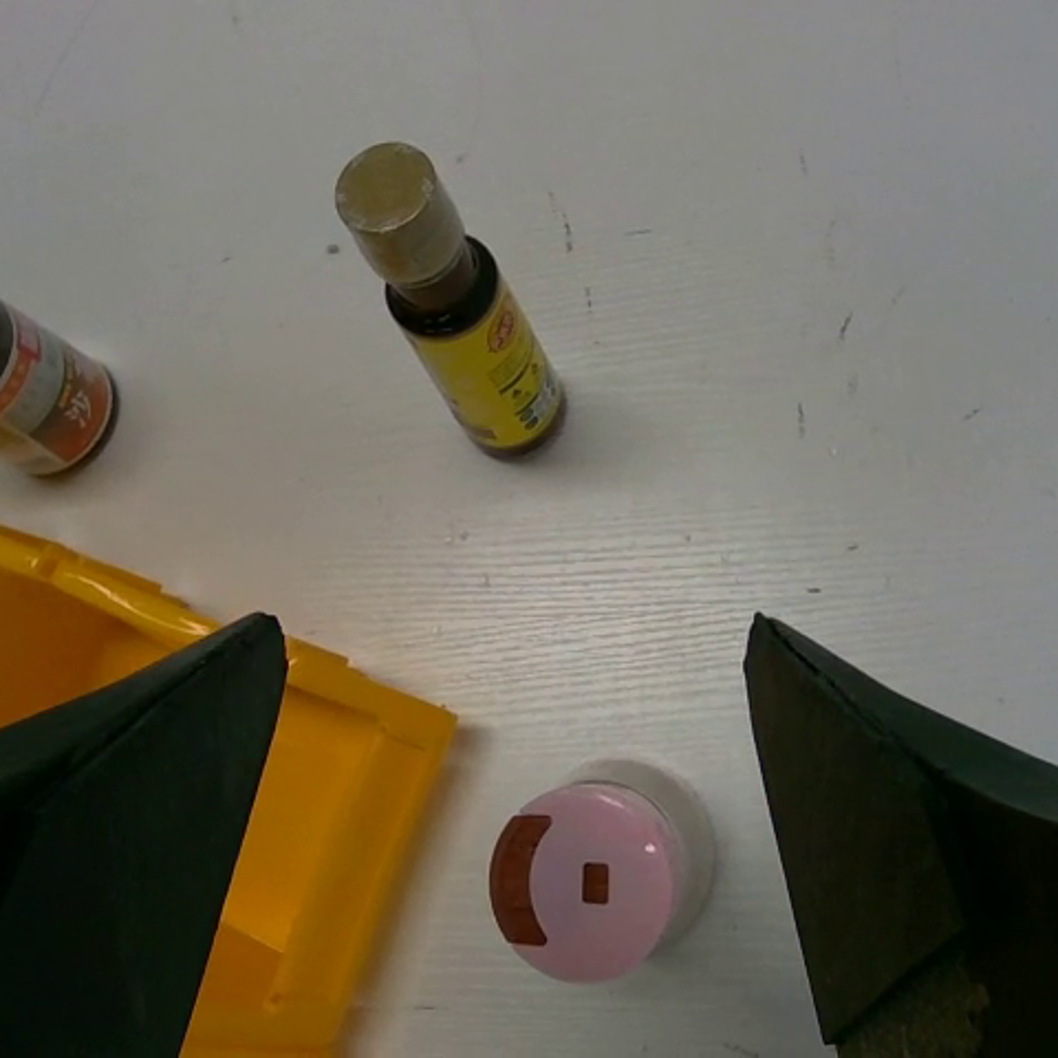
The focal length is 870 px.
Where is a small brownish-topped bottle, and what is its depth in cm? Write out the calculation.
Location: (452, 307)
Endpoints: (401, 326), (500, 272)
Apparent size = √((500 - 401)² + (326 - 272)²) = 113 px
Real size ≈ 3.4 cm
Depth = focal length · real size / apparent size = 870 · 3.4 / 113 = 26.2 cm
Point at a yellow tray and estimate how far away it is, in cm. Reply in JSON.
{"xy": [23, 622], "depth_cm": 32.7}
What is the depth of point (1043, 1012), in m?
0.064
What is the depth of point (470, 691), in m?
0.340
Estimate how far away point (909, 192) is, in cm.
35.8
